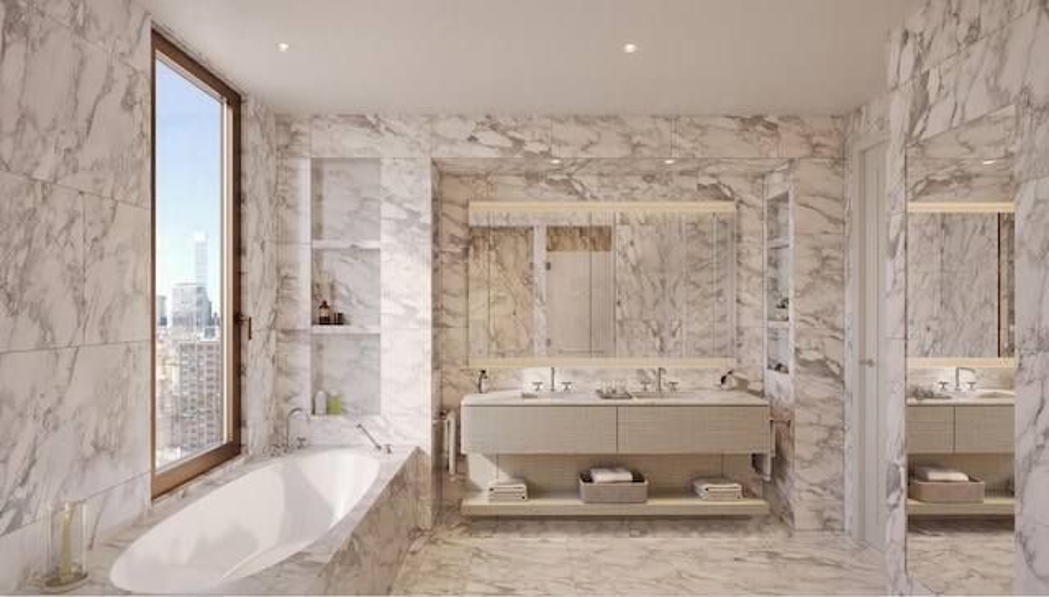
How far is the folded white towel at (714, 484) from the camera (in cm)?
425.4
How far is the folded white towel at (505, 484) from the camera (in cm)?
425.0
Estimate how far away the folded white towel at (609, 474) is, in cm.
423.0
